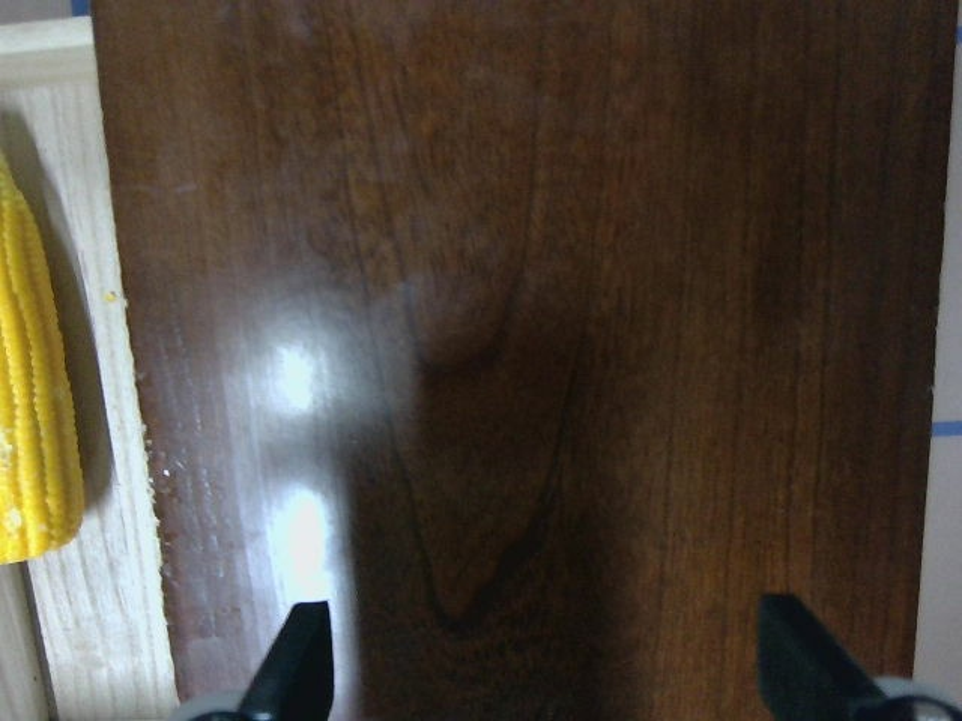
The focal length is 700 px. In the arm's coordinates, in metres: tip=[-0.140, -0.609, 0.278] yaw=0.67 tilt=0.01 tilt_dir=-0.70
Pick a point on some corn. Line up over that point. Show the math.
Corn: at (41, 481)
Where the gripper would land: (523, 507)
Offset right in the image ≈ -0.197 m
Offset up in the image ≈ -0.004 m
Image right, in the arm's axes = (cos(yaw), sin(yaw)) = (cos(0.67), sin(0.67)) = (0.784, 0.621)
Image up, in the arm's axes = (-sin(yaw), cos(yaw)) = (-0.621, 0.784)
Move = offset right * image right + offset up * image up = -0.197 * (0.784, 0.621) + (-0.004) * (-0.621, 0.784) = (-0.152, -0.125) m
Target = tip + move = (-0.140, -0.609) + (-0.152, -0.125) = (-0.292, -0.734) m
Length of the move = sqrt((-0.152)^2 + (-0.125)^2) = 0.197 m
Lined up to begin with (within 0.02 m)? 0.197 >= 0.02, so no
